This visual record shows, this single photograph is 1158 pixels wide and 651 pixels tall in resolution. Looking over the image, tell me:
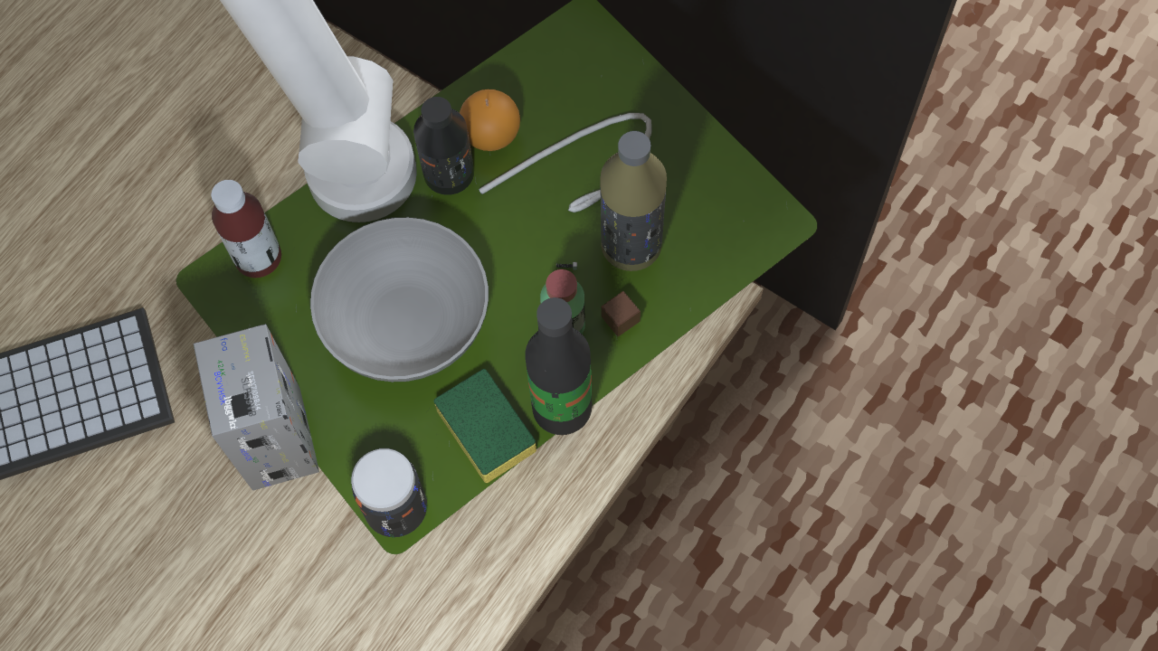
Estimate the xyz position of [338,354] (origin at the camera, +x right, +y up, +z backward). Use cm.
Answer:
(-23.8, -2.9, -147.3)

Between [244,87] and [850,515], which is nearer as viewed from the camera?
[244,87]

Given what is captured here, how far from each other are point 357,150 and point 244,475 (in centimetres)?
33.2

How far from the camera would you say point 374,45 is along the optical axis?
2481 millimetres

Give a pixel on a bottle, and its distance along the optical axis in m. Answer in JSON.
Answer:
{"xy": [558, 371], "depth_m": 1.339}

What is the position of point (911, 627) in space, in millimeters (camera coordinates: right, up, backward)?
(467, -423, -2090)

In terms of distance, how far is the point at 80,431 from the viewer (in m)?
1.473

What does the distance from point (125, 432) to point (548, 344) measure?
0.464 meters

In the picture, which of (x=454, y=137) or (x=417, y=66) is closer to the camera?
(x=454, y=137)

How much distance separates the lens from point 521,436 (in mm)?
1447

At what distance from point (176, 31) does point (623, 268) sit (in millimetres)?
585

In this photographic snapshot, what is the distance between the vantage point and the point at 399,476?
1.363 meters

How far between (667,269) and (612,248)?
69 mm

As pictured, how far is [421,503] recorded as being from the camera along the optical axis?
4.623 ft

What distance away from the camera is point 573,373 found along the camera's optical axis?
1.348m

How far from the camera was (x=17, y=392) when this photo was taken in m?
1.491

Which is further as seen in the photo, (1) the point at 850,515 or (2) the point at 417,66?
(2) the point at 417,66

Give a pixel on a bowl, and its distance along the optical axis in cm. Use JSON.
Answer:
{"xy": [399, 299], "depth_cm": 153.8}

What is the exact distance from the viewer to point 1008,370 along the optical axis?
224.1 centimetres
